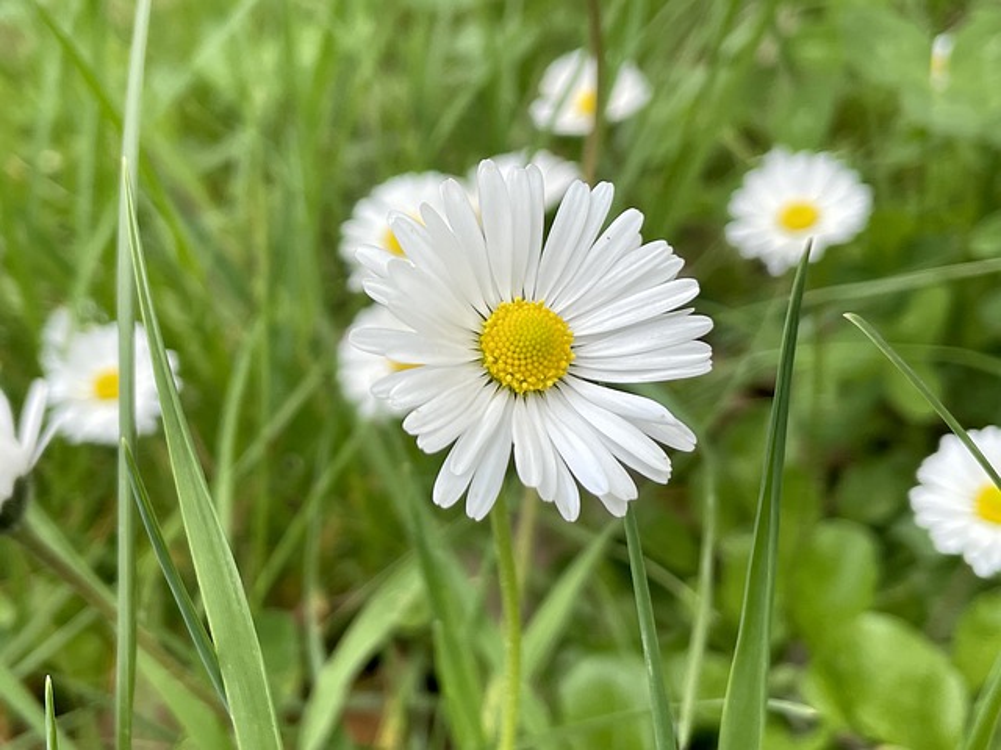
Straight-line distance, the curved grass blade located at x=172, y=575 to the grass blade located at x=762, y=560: 38 mm.
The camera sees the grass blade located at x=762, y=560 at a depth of 95 mm.
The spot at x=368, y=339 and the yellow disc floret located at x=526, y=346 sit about 11 mm from each other.
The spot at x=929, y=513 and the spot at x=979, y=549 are 7 mm apart.
